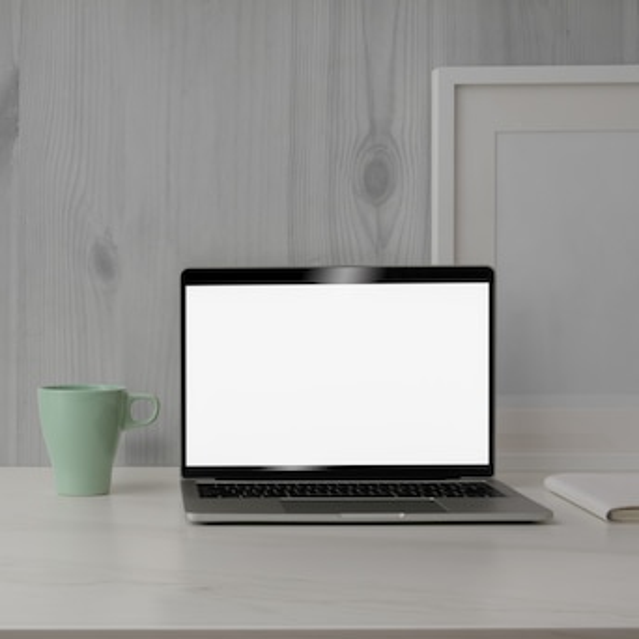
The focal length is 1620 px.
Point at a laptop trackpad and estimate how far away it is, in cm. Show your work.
Location: (363, 507)
Edge pixels: (283, 505), (441, 507)
Span in pixels = sqrt((441 - 283)^2 + (507 - 505)^2) = 158 px
True span: about 14.1 cm
Depth = focal length * true span / span in pixels = 1620 * 14.1 / 158 = 144.6 cm
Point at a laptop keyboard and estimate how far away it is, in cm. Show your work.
Location: (352, 488)
Edge pixels: (202, 488), (497, 492)
Span in pixels = sqrt((497 - 202)^2 + (492 - 488)^2) = 295 px
True span: about 27.6 cm
Depth = focal length * true span / span in pixels = 1620 * 27.6 / 295 = 151.6 cm
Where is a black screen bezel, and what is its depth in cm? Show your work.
Location: (340, 277)
Edge pixels: (180, 367), (494, 359)
Span in pixels = sqrt((494 - 180)^2 + (367 - 359)^2) = 314 px
True span: about 30.5 cm
Depth = focal length * true span / span in pixels = 1620 * 30.5 / 314 = 157.4 cm
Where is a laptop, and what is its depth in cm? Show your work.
Location: (342, 397)
Edge pixels: (185, 378), (492, 415)
Span in pixels = sqrt((492 - 185)^2 + (415 - 378)^2) = 309 px
True span: about 29.8 cm
Depth = focal length * true span / span in pixels = 1620 * 29.8 / 309 = 156.2 cm
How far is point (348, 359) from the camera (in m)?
1.563
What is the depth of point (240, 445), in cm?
156.1
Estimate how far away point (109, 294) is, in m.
1.701
